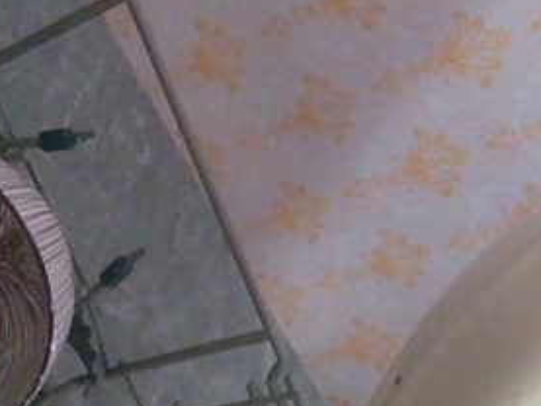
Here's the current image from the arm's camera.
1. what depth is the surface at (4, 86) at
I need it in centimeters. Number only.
46
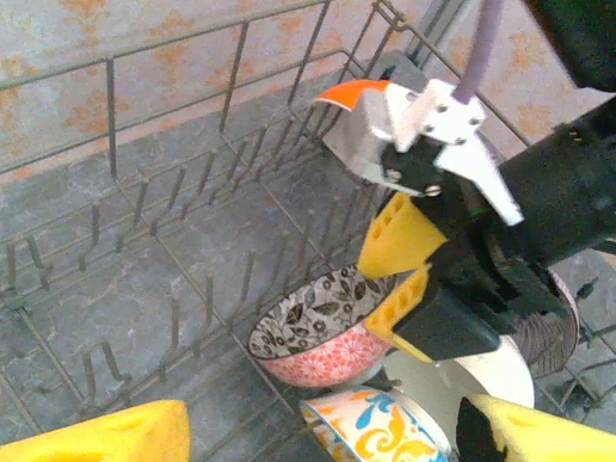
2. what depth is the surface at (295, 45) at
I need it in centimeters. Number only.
54
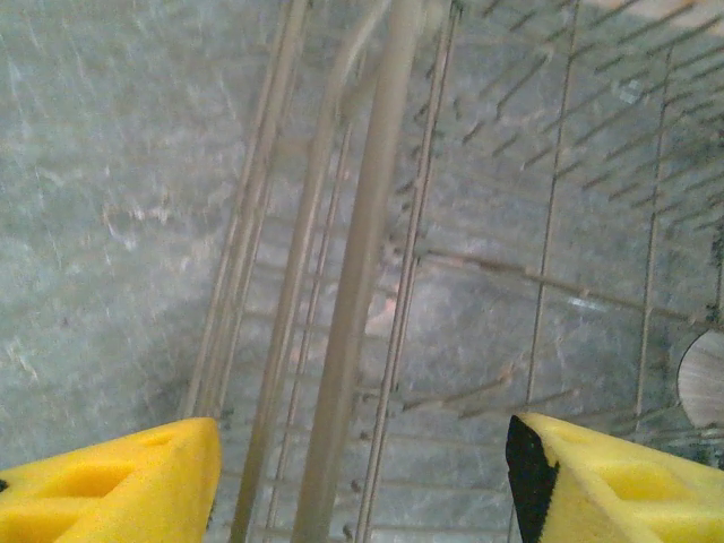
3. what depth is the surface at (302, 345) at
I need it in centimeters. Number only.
30
